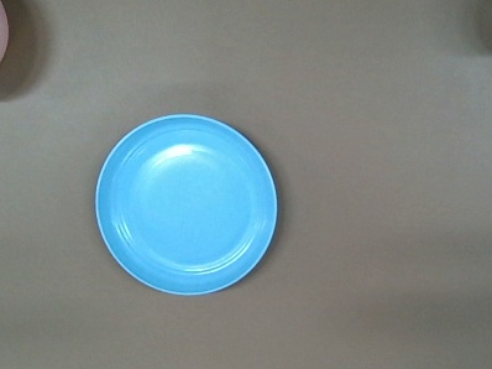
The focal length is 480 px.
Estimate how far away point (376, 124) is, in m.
0.522
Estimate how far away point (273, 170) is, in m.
0.533
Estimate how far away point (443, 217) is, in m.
0.536
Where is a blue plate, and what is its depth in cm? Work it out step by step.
Position in the image: (187, 192)
Edges: (97, 204), (276, 204)
Size in pixels = 276 − 97 = 179 px
True size ≈ 19.7 cm
Depth = focal length × true size ÷ size in pixels = 480 × 19.7 ÷ 179 = 52.8 cm
